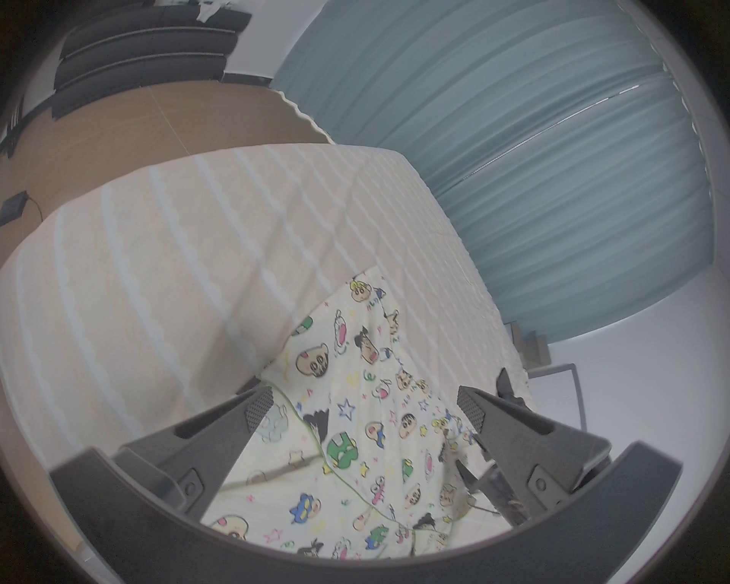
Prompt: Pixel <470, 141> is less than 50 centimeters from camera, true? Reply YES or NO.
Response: NO.

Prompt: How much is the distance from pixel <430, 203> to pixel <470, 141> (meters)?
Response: About 0.552 meters.

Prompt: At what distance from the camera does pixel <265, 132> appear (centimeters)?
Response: About 93.1 centimeters.

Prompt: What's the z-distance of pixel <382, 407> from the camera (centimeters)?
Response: About 28.5 centimeters.

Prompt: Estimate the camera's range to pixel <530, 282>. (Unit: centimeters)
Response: About 121.6 centimeters.

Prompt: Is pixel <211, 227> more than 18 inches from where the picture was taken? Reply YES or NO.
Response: NO.

